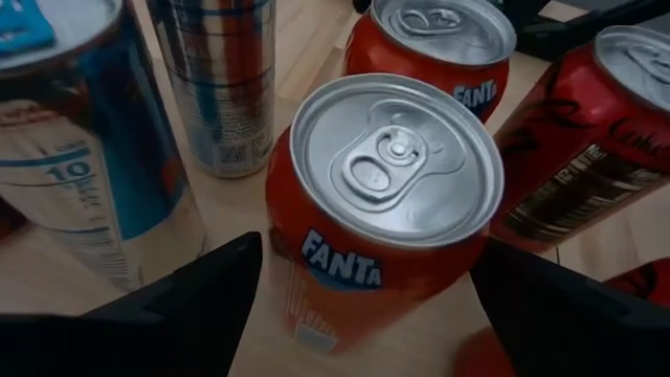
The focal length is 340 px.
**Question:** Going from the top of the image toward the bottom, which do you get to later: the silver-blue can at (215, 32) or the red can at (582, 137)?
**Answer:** The red can.

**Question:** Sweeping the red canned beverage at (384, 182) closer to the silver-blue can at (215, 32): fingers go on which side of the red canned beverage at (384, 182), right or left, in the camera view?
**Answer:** Right.

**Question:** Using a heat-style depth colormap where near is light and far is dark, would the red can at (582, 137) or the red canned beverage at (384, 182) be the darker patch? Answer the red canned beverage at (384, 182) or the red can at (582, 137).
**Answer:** The red can.

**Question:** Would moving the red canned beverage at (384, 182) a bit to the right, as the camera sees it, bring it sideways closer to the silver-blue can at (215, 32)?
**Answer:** No.

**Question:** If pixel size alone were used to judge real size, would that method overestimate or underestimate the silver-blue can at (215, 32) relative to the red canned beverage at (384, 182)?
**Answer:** Underestimate.

